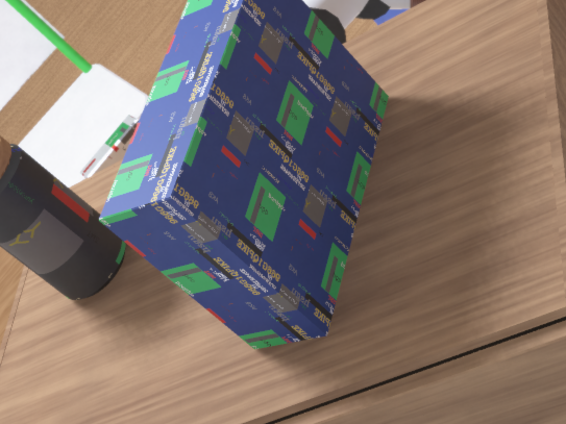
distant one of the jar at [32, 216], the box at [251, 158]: the jar
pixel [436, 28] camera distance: 34.8 inches
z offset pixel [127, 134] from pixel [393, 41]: 74.6 inches
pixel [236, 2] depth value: 30.3 inches
